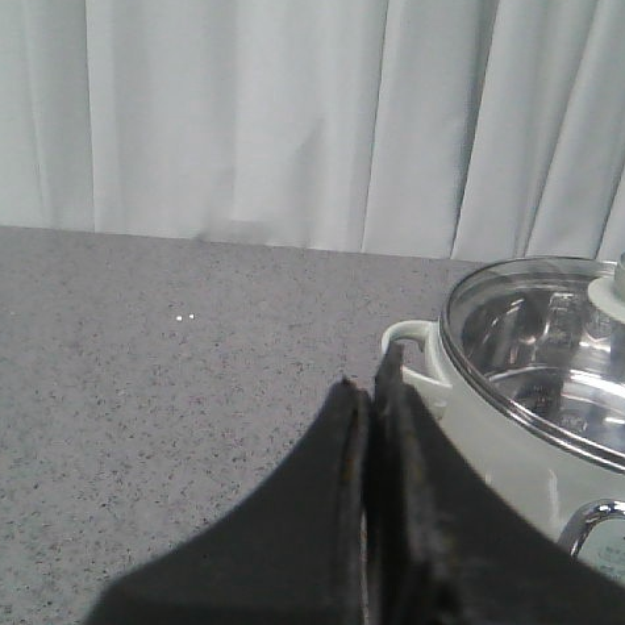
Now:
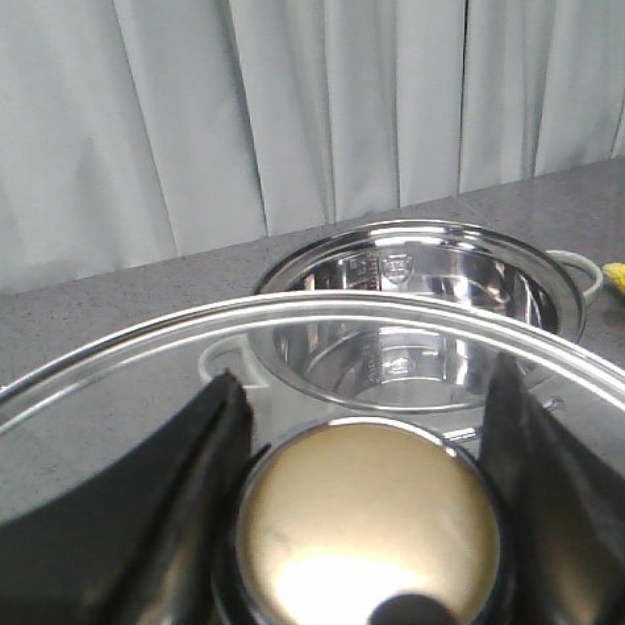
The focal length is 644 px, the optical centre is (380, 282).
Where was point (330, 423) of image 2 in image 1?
moved
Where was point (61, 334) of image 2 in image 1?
[240, 289]
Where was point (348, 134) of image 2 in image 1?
[564, 180]
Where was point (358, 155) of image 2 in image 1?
[567, 205]
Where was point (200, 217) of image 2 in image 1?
[394, 221]
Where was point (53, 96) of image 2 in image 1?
[305, 71]
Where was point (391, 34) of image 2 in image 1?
out of view
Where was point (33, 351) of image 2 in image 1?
[213, 296]
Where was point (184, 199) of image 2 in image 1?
[386, 199]
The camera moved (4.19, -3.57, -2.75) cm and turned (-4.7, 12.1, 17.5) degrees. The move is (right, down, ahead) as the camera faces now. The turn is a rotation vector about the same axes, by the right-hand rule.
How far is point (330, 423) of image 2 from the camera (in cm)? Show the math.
Match in image 1: it moved, so can't triangulate
Estimated depth: about 10.7 cm
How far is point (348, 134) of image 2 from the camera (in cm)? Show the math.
Match in image 1: (564, 180)
Lens distortion: small
Without the rotation = (564, 180) rotated by (4.7, -12.1, -17.5) degrees = (381, 100)
Parallax in y = 100 - 134 = -34 px
Pixels from centre = 100 - 282 = -182 px
Depth = (focal length * move down - pixels from centre * move ahead) / parallax = (644 * (-3.57) - (-182) * (-2.75)) / (-34) = (-2299.08 - 500.5) / (-34) = -2799.58 / (-34) = 82.3 cm
